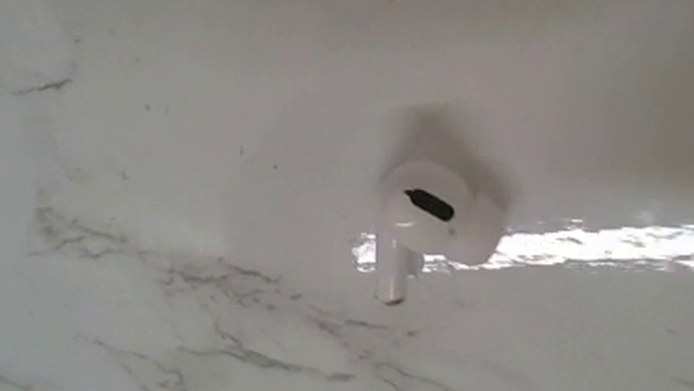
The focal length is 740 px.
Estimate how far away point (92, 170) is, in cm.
16.4
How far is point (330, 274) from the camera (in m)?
0.151
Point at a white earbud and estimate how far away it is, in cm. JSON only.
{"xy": [430, 215], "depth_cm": 11.9}
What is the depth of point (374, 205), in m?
0.139
